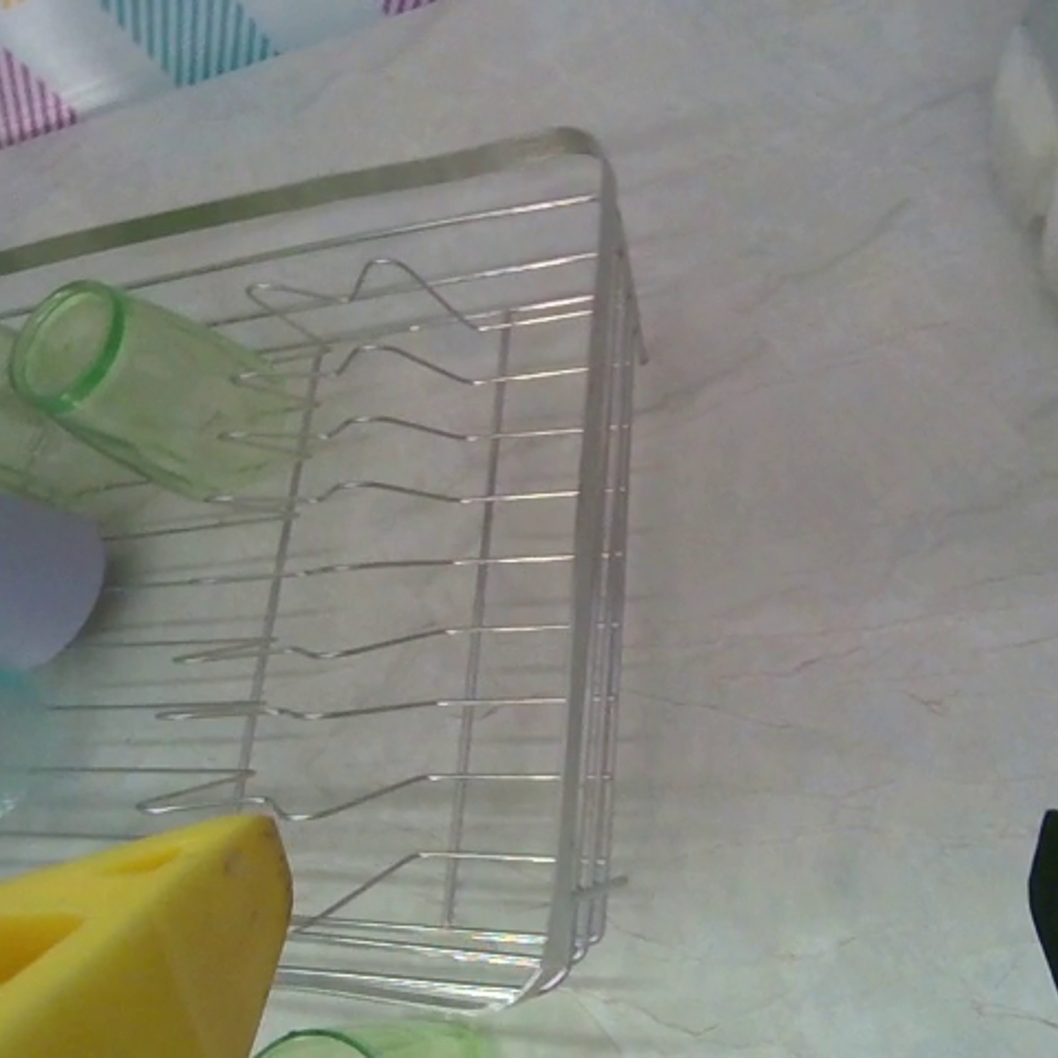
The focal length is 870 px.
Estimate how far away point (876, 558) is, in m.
0.35
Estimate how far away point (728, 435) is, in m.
0.39
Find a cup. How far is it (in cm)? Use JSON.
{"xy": [144, 384], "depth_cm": 37.6}
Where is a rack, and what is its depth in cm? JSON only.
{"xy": [364, 649], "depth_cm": 40.9}
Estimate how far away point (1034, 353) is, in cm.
36.0
